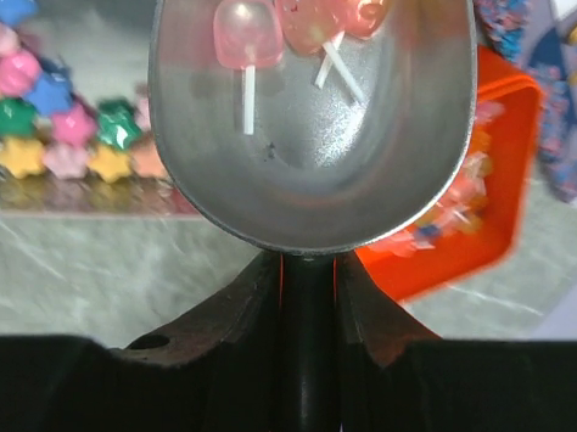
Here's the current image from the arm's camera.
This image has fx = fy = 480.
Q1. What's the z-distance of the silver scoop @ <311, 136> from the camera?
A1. 5.1 inches

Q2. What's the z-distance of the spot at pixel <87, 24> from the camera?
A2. 9.5 inches

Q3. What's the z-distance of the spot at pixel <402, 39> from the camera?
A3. 4.9 inches

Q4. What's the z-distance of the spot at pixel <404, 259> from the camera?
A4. 16.8 inches

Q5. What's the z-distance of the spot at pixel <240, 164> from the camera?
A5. 5.0 inches

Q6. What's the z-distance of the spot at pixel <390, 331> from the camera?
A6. 3.2 inches

